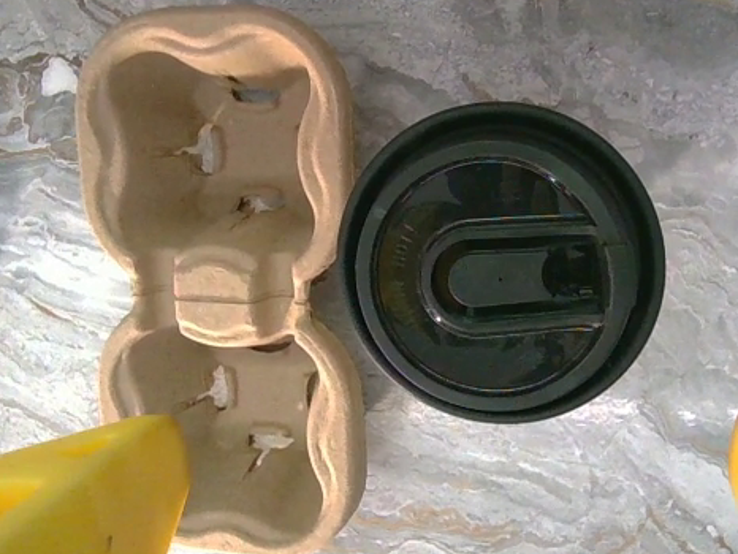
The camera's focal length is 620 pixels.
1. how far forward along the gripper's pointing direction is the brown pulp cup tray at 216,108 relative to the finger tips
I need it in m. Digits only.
0.191
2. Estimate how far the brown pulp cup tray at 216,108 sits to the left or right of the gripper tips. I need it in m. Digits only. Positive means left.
+0.102
